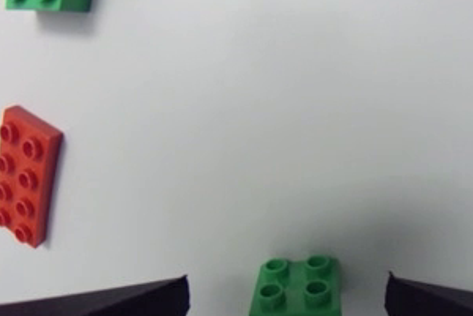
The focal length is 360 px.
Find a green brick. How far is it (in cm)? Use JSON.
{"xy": [297, 302], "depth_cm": 12.0}
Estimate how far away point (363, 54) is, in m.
0.109
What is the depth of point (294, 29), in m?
0.108
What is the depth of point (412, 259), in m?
0.138
